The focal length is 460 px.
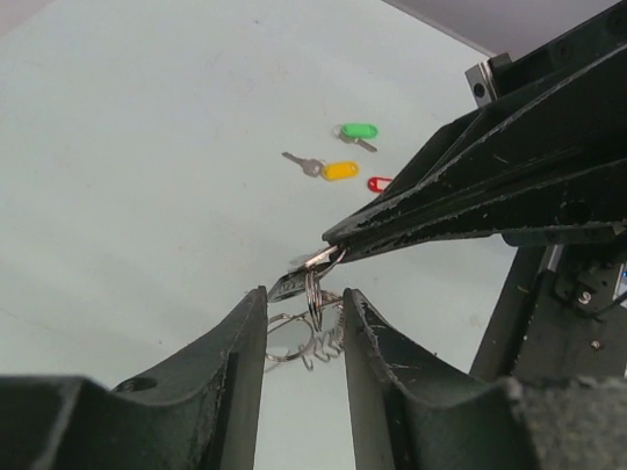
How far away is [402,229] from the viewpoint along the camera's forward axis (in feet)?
0.520

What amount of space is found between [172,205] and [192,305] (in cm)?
12.2

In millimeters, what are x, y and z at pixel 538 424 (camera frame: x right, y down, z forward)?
(16, 14, 32)

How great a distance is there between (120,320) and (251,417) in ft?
1.272

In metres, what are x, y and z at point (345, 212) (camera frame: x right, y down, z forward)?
(0.038, -0.026, 0.550)

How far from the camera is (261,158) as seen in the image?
0.564 m

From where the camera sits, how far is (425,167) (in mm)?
187

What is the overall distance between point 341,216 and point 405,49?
1.033 ft

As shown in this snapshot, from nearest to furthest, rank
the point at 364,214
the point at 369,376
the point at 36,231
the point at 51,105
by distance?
the point at 369,376
the point at 364,214
the point at 36,231
the point at 51,105

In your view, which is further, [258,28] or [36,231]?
[258,28]

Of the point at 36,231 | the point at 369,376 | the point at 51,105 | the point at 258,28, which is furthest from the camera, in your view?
the point at 258,28

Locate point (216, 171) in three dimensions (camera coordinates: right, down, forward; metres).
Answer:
(-0.117, -0.076, 0.546)

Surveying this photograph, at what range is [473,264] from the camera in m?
0.547

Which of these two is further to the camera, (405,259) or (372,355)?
(405,259)

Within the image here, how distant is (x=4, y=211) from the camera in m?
0.481

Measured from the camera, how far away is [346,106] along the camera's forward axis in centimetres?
62.4

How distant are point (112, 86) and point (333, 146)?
29.2 cm

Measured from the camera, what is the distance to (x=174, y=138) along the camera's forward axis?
21.91 inches

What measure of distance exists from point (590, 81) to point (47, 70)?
629 mm

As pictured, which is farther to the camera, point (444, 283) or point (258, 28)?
point (258, 28)

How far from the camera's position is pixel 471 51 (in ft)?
2.345

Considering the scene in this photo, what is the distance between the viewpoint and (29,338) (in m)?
0.430

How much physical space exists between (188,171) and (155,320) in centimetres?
18.4
